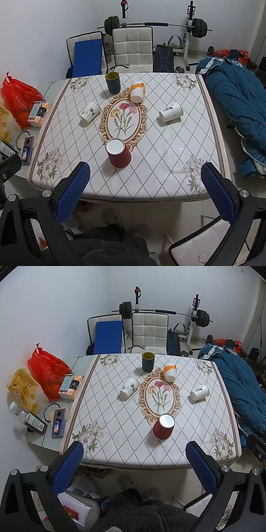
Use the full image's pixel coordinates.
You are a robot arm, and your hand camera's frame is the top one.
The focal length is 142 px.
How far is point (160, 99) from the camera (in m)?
0.72
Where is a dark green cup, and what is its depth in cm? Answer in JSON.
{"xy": [113, 82], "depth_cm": 67.6}
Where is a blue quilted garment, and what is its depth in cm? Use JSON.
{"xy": [249, 110], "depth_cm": 108.0}
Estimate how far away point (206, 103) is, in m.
0.70
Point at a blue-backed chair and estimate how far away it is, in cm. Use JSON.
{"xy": [87, 57], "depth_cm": 120.8}
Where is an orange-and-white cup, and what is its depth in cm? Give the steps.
Location: (137, 92)
Edges: (137, 82), (137, 103)
Size in the image = 103 - 82 = 21 px
True size: about 10.4 cm
Depth = focal length * true size / size in the image = 142 * 10.4 / 21 = 70.3 cm
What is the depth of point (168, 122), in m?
0.63
